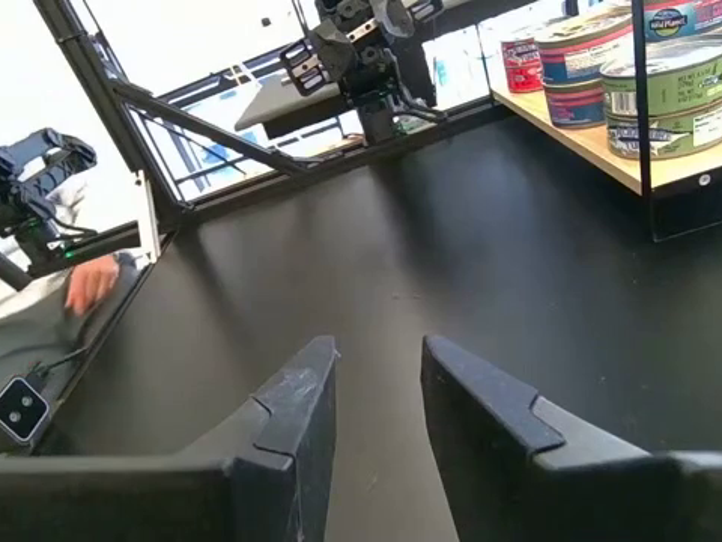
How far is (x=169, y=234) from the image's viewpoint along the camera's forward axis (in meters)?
0.760

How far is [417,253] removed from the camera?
0.446 metres

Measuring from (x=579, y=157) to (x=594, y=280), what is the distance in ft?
0.700

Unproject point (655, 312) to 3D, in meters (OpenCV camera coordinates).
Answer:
(0.177, 0.025, 0.300)

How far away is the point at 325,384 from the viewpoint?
0.080m

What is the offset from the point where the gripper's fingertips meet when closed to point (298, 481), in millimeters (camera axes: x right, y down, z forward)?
(-13, 7, -51)

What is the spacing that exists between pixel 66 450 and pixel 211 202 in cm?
46.0

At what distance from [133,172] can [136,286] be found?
0.222m

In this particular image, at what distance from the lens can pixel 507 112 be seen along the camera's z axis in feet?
2.251

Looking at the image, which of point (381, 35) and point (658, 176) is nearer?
point (658, 176)

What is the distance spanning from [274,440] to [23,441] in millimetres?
438

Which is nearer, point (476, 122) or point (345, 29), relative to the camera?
point (345, 29)

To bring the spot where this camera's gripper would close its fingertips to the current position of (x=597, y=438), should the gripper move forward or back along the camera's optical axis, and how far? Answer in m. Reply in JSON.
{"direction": "back", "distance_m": 0.046}

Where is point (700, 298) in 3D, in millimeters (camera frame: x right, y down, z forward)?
(202, 17, 298)

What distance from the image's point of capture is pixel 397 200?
0.565 meters

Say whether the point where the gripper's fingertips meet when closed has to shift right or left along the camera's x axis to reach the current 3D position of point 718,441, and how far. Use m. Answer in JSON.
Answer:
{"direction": "right", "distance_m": 0.155}

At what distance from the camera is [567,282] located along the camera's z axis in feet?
1.145

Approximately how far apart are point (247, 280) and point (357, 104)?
0.240 meters

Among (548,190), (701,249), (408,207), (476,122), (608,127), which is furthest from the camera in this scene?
(476,122)

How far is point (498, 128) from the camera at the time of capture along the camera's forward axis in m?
0.658

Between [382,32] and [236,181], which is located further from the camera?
[236,181]

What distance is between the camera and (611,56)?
414 mm

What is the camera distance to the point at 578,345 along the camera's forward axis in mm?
297

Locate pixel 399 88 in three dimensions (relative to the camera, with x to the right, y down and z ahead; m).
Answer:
(0.043, -0.208, 0.558)

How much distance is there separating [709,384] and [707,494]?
10.40 inches

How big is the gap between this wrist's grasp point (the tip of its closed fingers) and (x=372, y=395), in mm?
216

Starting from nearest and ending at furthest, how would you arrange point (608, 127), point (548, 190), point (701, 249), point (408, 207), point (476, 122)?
point (701, 249) → point (608, 127) → point (548, 190) → point (408, 207) → point (476, 122)
